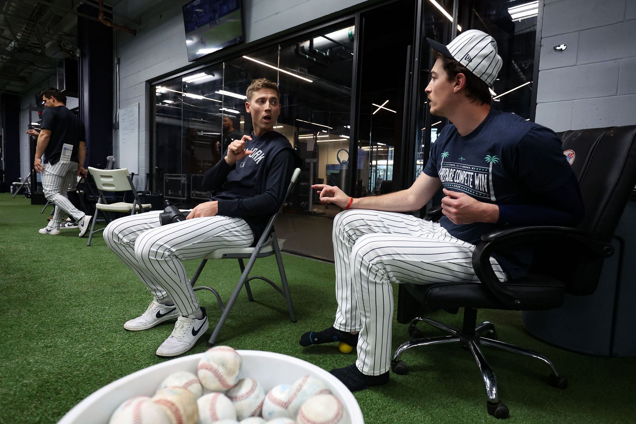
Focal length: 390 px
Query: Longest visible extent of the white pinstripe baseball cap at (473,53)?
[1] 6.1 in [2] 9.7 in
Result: 2
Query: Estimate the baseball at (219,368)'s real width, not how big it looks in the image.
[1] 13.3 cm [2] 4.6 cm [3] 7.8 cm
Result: 3
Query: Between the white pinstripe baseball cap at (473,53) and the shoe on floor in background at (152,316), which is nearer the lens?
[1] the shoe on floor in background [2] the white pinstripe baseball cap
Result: 2
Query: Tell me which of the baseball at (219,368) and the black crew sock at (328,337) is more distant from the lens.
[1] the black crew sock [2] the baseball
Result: 1
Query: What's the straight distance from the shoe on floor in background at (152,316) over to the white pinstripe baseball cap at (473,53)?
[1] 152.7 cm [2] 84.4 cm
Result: 1
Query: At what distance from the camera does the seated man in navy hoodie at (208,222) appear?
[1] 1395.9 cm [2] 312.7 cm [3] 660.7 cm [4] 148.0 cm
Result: 4
